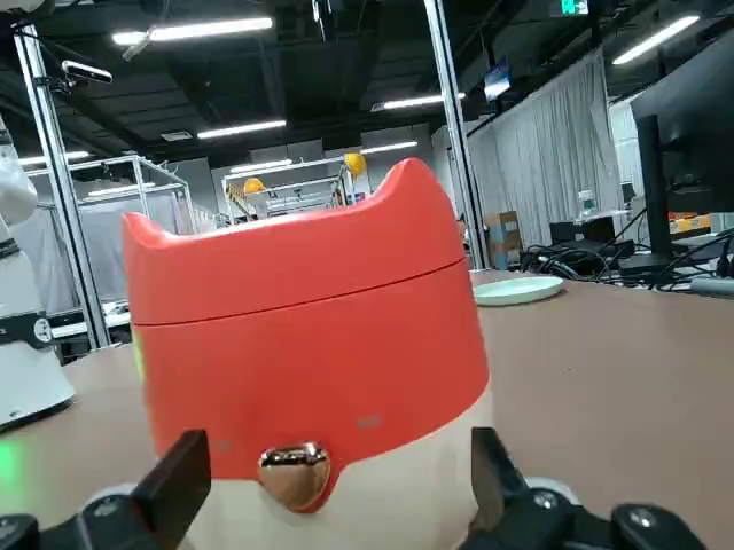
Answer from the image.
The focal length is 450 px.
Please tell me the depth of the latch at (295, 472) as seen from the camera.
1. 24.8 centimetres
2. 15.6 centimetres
2.
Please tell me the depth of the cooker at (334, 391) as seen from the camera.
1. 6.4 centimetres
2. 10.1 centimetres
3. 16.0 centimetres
3.
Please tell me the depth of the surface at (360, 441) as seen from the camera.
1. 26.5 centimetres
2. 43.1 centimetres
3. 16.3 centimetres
3.
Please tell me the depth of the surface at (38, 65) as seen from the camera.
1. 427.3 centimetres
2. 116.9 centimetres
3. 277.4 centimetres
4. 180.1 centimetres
2.
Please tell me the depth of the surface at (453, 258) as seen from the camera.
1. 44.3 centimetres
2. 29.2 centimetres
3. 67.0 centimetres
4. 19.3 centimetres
4.
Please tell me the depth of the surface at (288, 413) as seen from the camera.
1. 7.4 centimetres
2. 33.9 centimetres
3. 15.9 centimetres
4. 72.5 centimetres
3.
